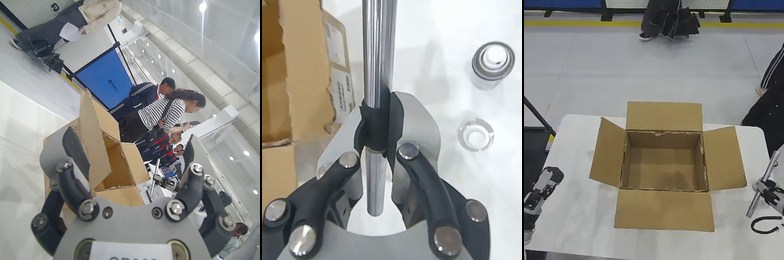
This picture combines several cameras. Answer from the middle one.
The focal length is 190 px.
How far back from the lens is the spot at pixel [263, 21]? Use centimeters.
31.7 cm.

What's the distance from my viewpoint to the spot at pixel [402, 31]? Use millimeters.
341 mm.

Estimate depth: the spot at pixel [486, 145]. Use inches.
12.3 in.

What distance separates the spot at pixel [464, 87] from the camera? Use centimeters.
31.4 cm.

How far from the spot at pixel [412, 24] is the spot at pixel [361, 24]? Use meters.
0.108 m.

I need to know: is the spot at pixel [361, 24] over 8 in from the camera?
Yes.

